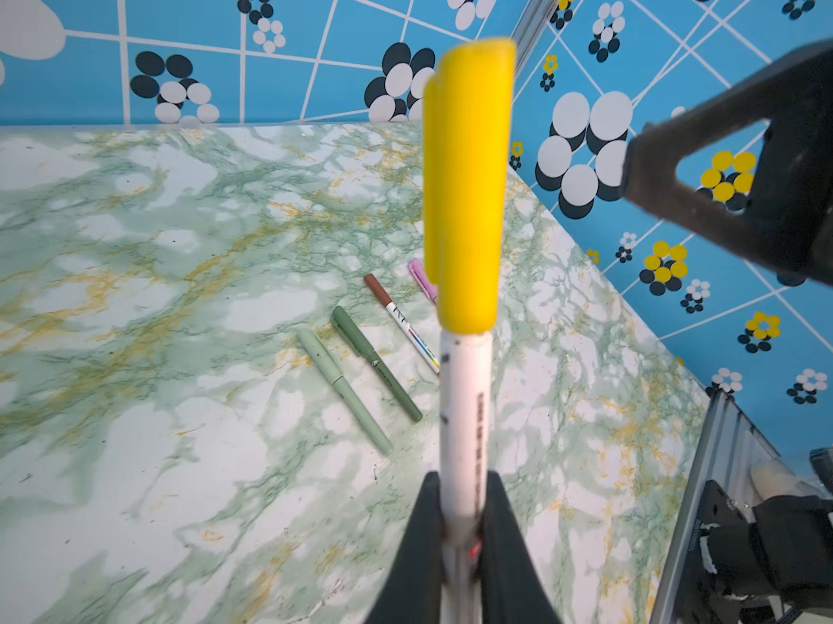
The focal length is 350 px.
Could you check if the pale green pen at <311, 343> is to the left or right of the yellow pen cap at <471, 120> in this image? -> Left
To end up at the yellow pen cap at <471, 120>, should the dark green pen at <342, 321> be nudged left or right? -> Right
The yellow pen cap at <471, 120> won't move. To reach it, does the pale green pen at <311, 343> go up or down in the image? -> Up
